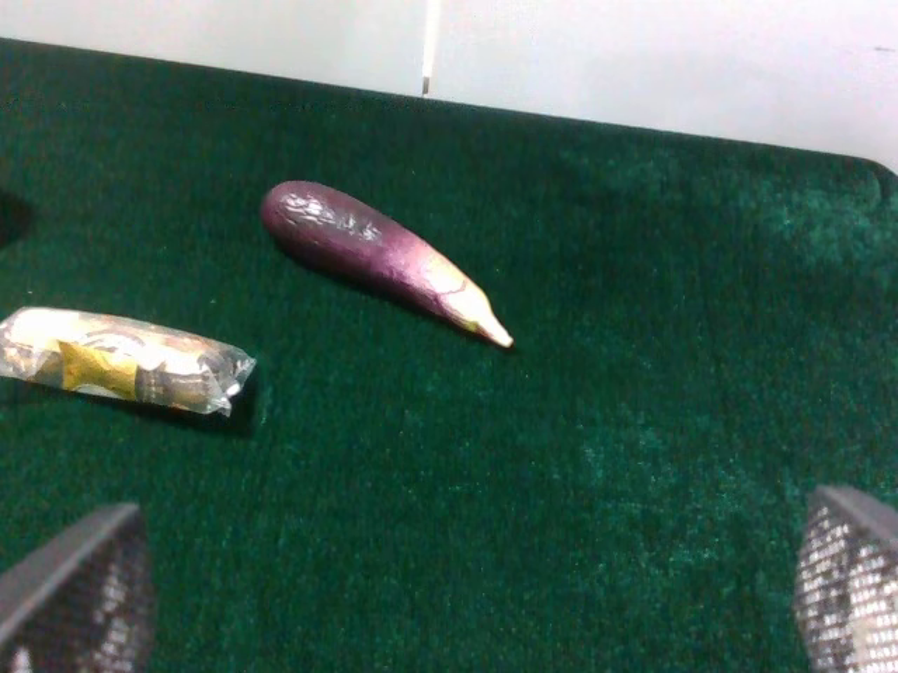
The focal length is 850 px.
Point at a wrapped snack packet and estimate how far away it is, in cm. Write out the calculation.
Location: (119, 361)
Opposite edges: (118, 398), (132, 320)
Apparent span = √((132 - 118)² + (398 - 320)²) = 79 px
True span ≈ 4.1 cm
Depth = focal length · true span / apparent span = 850 · 4.1 / 79 = 44.1 cm
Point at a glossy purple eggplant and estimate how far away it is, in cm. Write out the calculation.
Location: (378, 257)
Opposite edges: (263, 203), (486, 296)
Apparent span = √((486 - 263)² + (296 - 203)²) = 242 px
True span ≈ 14.5 cm
Depth = focal length · true span / apparent span = 850 · 14.5 / 242 = 50.9 cm
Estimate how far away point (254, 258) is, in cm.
52.8
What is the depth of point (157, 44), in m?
0.656
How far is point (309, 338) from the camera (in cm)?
49.0
